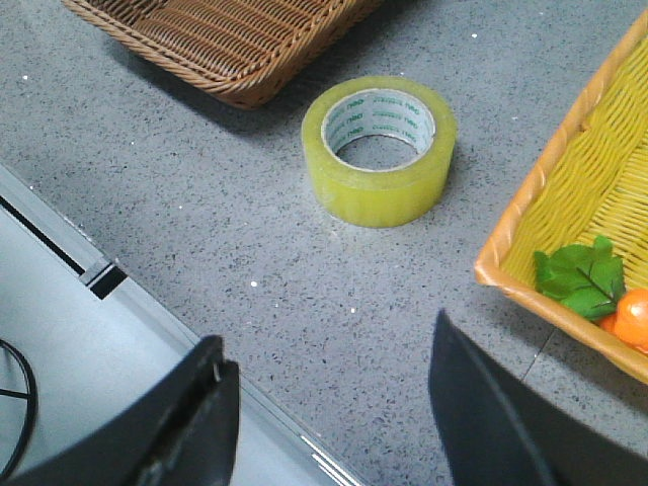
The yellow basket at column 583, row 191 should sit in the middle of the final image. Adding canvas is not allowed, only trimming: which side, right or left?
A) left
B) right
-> A
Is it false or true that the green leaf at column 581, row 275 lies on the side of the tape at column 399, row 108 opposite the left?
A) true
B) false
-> A
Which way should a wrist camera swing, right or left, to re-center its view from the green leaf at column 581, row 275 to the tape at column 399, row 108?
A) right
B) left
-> B
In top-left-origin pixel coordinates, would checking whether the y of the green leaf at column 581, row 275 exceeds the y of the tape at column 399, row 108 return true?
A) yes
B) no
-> A
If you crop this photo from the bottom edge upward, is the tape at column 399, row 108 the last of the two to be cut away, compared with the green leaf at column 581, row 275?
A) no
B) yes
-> B
